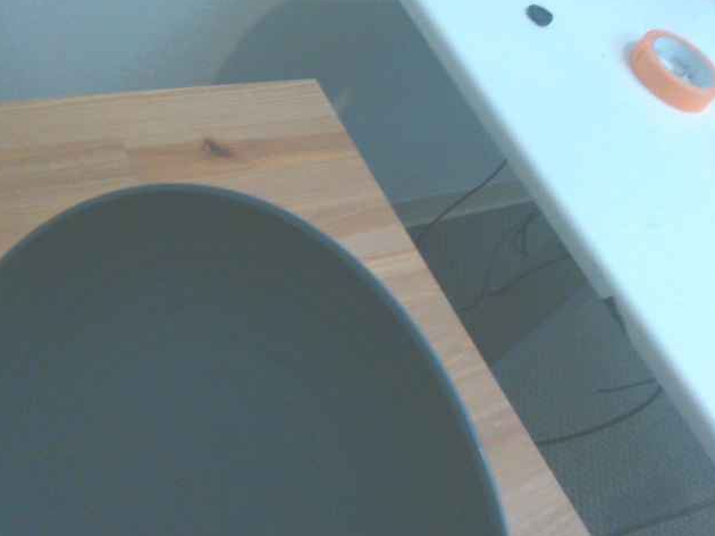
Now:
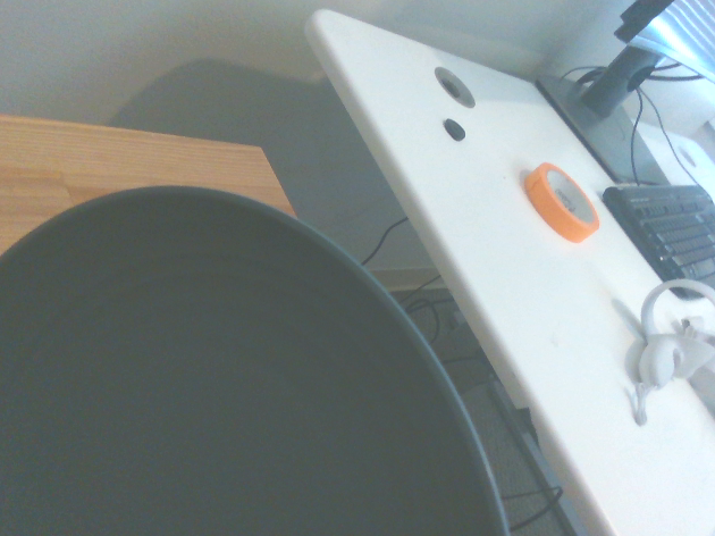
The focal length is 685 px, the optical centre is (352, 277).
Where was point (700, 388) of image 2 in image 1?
out of view
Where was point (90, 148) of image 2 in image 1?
[146, 111]
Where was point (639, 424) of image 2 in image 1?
out of view
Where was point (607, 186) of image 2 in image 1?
out of view
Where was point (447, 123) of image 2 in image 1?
[530, 9]
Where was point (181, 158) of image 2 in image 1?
[232, 104]
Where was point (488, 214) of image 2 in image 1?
[578, 100]
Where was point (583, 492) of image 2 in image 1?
[679, 377]
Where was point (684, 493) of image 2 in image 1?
out of view
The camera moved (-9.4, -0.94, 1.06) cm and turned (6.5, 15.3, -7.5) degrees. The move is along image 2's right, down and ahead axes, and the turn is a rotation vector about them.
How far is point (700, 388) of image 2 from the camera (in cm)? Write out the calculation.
In image 1: out of view, so can't triangulate
Depth ≈ 79.0 cm
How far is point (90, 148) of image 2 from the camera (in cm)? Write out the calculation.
In image 1: (146, 111)
Lens distortion: small
Without the rotation = (146, 111) rotated by (-6.5, -15.3, 7.5) degrees = (-46, 136)
Parallax in x = -46 - 90 = -136 px
Pixels from centre = -46 - 352 = -398 px
Depth = (focal length · move right - pixels from centre · move ahead) / parallax = (685 · (-9.4) - (-398) · 1.06) / (-136) = (-6439 - (-421.88)) / (-136) = -6017.12 / (-136) = 44.2 cm
